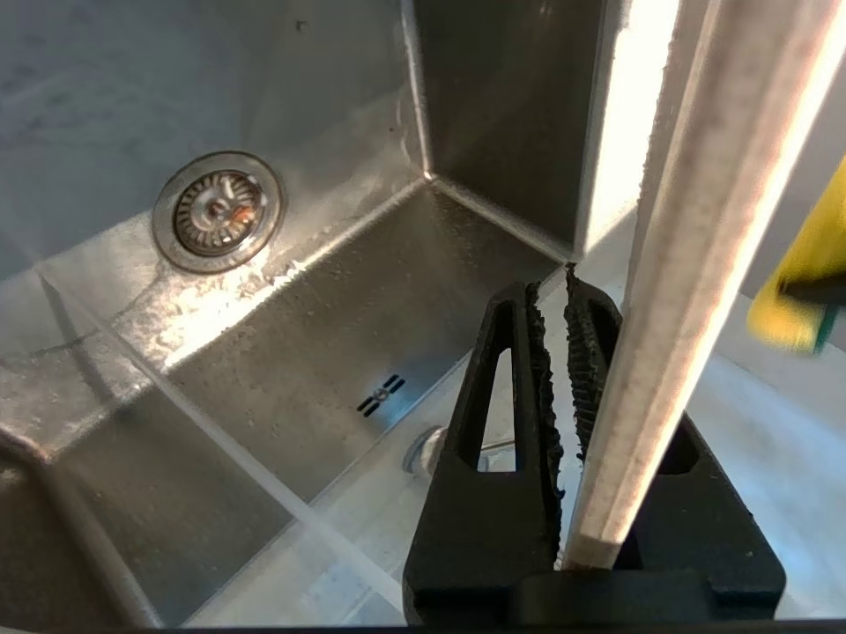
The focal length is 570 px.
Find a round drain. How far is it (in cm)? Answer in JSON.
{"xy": [217, 212], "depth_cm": 48.9}
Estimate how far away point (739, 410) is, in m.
0.626
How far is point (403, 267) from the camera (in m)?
0.609
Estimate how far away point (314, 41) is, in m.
0.468
